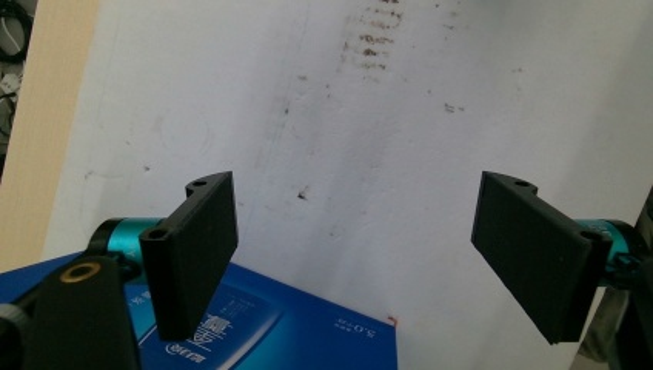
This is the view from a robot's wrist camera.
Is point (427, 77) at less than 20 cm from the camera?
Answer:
No.
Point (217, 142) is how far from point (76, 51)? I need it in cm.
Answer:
18.7 cm.
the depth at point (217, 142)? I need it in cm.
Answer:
30.4 cm.
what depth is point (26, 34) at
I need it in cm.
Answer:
104.0 cm.
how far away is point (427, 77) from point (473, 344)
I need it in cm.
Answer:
22.6 cm.
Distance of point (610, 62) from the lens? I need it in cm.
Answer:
25.1 cm.
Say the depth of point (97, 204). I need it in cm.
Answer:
32.9 cm.
